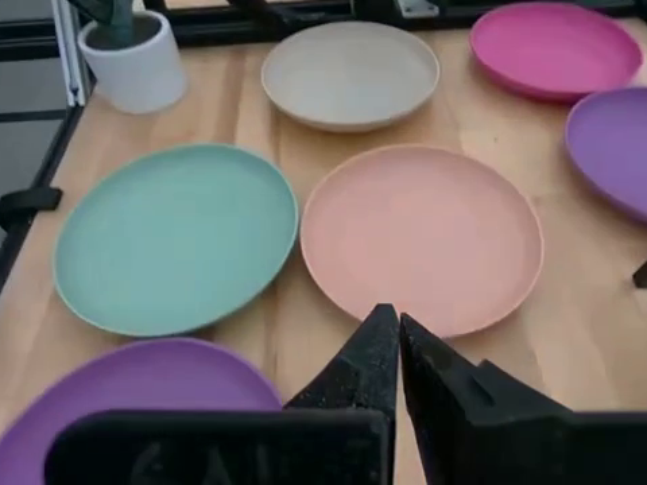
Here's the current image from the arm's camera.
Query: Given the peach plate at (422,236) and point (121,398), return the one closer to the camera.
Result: The nearer to the camera, of the peach plate at (422,236) and point (121,398), is point (121,398).
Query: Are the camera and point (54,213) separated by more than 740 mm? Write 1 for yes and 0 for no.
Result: 0
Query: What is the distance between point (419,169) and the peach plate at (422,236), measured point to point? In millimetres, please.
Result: Point (419,169) and the peach plate at (422,236) are 80 mm apart.
